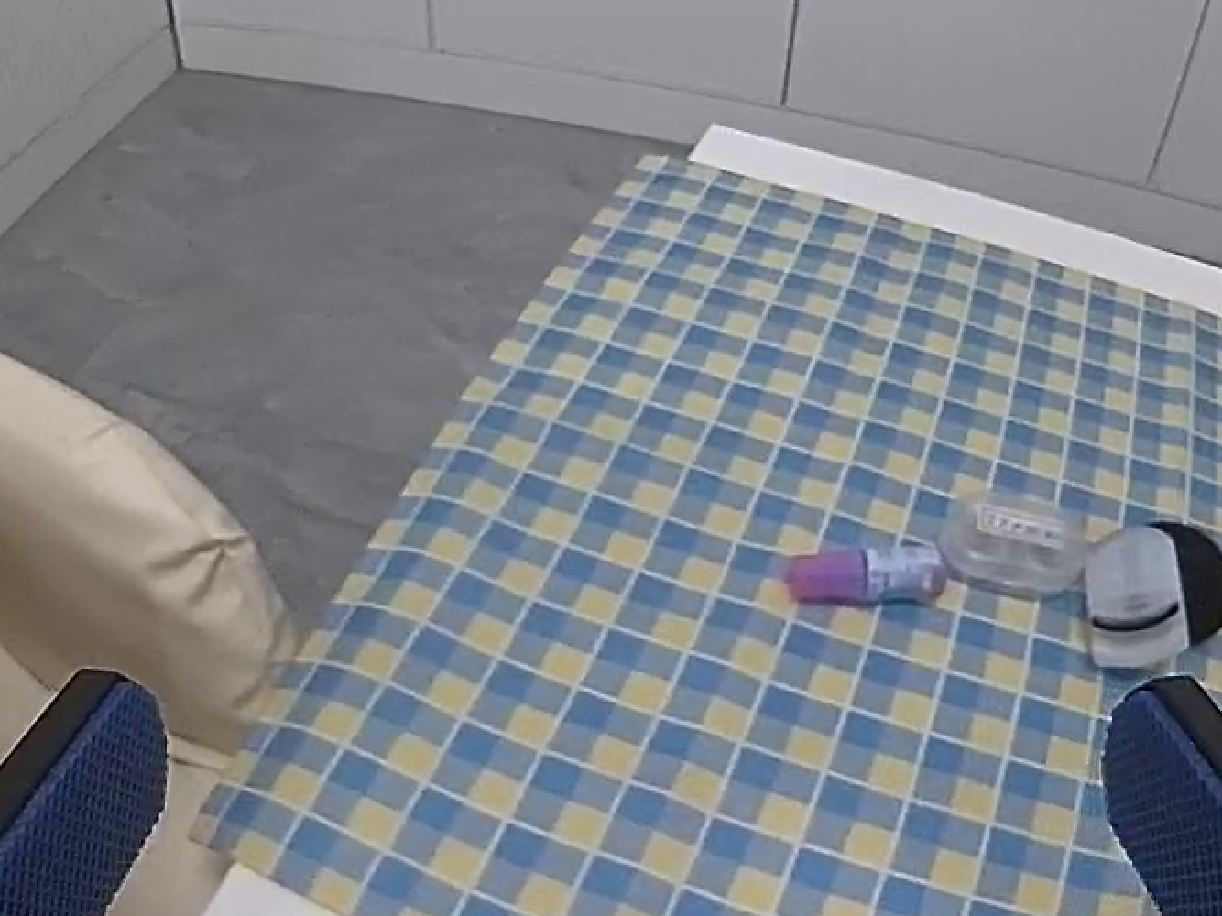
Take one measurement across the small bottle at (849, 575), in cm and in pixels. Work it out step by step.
Physical span ≈ 5.8 cm
Opposite edges: (784, 580), (943, 568)
Span in pixels = sqrt((943 - 784)^2 + (580 - 568)^2) = 159 px
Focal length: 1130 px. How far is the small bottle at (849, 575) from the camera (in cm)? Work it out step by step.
Distance from the camera = focal length * physical span / span in pixels = 1130 * 5.8 / 159 = 41.2 cm
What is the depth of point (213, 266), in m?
1.245
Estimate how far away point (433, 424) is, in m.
1.086
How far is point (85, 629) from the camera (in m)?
0.366
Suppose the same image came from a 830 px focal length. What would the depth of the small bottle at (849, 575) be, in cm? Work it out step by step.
Distance from the camera = focal length * physical span / span in pixels = 830 * 5.8 / 159 = 30.3 cm
